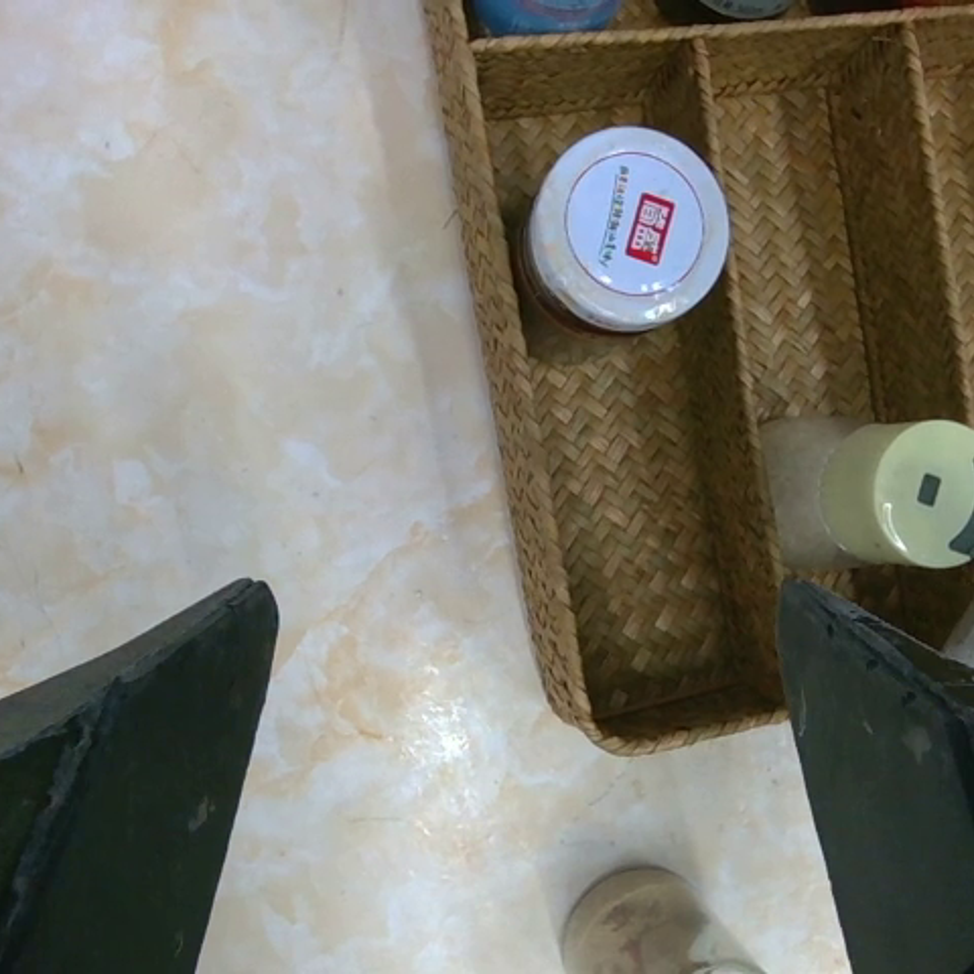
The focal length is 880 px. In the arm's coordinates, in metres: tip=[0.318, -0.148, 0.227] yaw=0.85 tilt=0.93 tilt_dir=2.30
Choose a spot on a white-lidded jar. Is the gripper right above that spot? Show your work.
White-lidded jar: pixel (623, 242)
Where the gripper would land: (436, 563)
Gap right in the picture ≈ 0.049 m
Gap up in the picture ≈ 0.100 m
Picture right, in the arm's axes = (cos(yaw), sin(yaw)) = (cos(0.85), sin(0.85)) = (0.660, 0.751)
Picture up, in the arm's axes = (-sin(yaw), cos(yaw)) = (-0.751, 0.660)
Move = gap right × picture right + gap up × picture up = 0.049 × (0.660, 0.751) + 0.100 × (-0.751, 0.660) = (-0.043, 0.103) m
Target = tip + move = (0.318, -0.148) + (-0.043, 0.103) = (0.275, -0.045) m
Length of the move = √((-0.043)² + 0.103²) = 0.112 m
Lined up (within 0.02 m)? 0.112 ≥ 0.02, so no
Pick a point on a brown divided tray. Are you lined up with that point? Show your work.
Brown divided tray: pixel (928, 295)
Where the gripper would land: (436, 563)
Gap right in the picture ≈ 0.188 m
Gap up in the picture ≈ 0.106 m
Picture right, in the arm's axes = (cos(yaw), sin(yaw)) = (cos(0.85), sin(0.85)) = (0.660, 0.751)
Picture up, in the arm's axes = (-sin(yaw), cos(yaw)) = (-0.751, 0.660)
Move = gap right × picture right + gap up × picture up = 0.188 × (0.660, 0.751) + 0.106 × (-0.751, 0.660) = (0.044, 0.211) m
Target = tip + move = (0.318, -0.148) + (0.044, 0.211) = (0.362, 0.063) m
Length of the move = √(0.044² + 0.211²) = 0.216 m
Lined up (within 0.02 m)? 0.216 ≥ 0.02, so no
